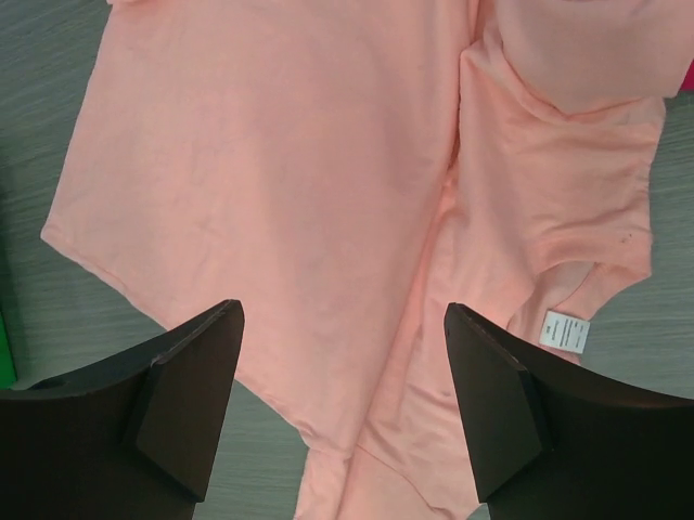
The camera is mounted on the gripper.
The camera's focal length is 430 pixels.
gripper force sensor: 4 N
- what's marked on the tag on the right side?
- rows of small dark print
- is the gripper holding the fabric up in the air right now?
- no, it's lying flat
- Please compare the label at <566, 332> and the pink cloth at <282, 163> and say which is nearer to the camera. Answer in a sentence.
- Of the label at <566, 332> and the pink cloth at <282, 163>, the camera is closer to the label.
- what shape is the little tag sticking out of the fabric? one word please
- rectangular
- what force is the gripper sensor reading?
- the gripper force sensor reads 4 N.
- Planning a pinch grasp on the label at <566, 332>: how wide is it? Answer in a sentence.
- The real-world width of the label at <566, 332> is close to 3.3 centimeters.
